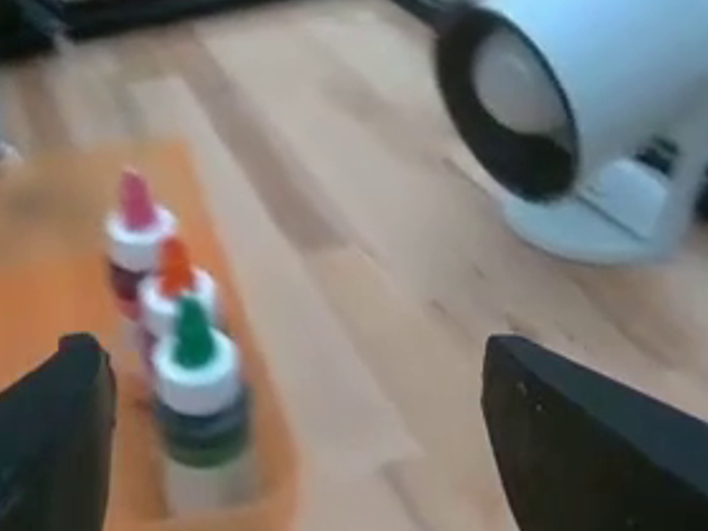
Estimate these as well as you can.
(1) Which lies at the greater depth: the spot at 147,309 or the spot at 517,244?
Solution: The spot at 517,244.
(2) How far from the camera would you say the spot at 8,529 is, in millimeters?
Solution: 65 mm.
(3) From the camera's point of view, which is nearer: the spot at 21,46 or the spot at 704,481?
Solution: The spot at 704,481.
